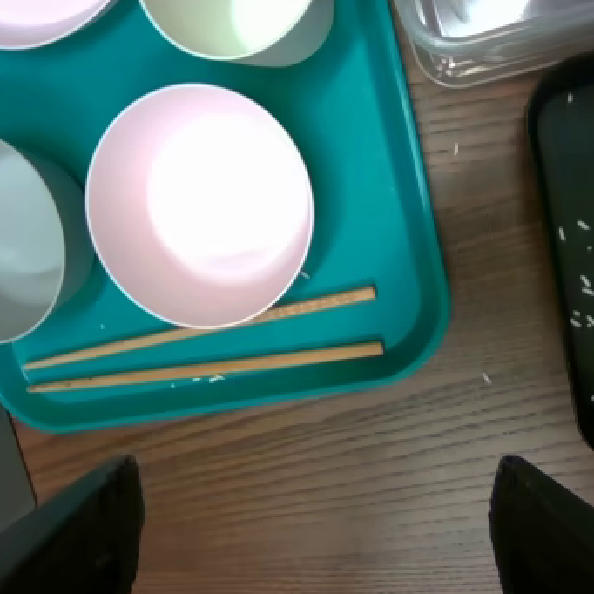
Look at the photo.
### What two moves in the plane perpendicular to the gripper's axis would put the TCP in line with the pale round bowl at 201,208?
Left by 2.6 inches; down by 1.0 inches

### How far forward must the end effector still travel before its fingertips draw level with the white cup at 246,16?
About 10.0 inches

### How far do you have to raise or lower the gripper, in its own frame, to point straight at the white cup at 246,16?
Up by 2.9 inches

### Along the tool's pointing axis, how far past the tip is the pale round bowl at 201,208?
About 9.2 inches

